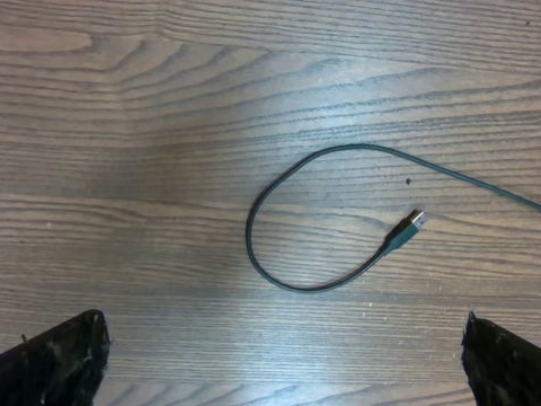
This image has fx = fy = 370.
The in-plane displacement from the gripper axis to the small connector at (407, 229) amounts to 3.9 inches to the right and 3.4 inches down.
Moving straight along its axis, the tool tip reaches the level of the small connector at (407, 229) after 7.9 inches.
